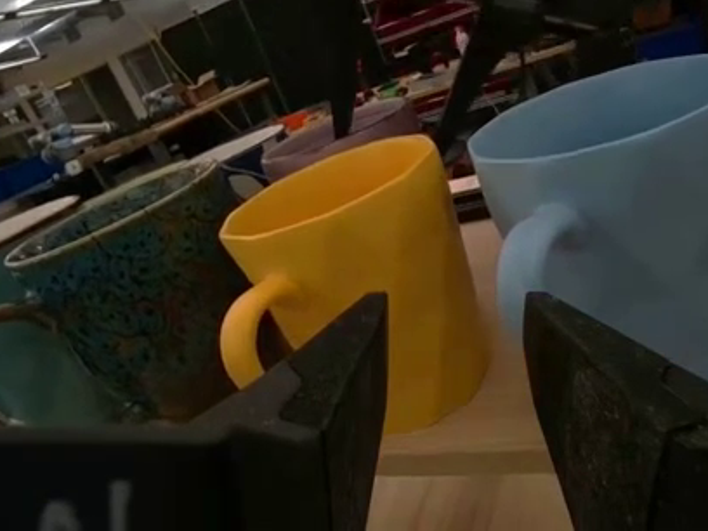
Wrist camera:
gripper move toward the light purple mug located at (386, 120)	1.0 inches to the left, then 0.2 inches up, then 8.1 inches forward
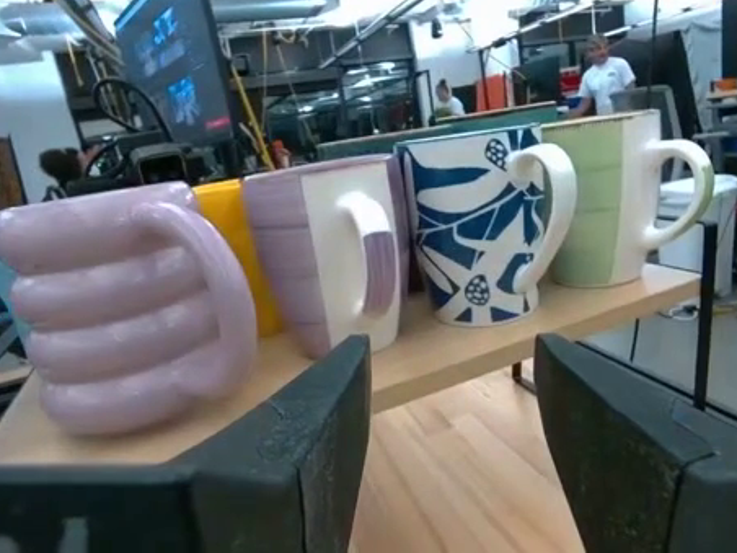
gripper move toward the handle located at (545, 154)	2.1 inches to the right, then 0.6 inches up, then 6.2 inches forward
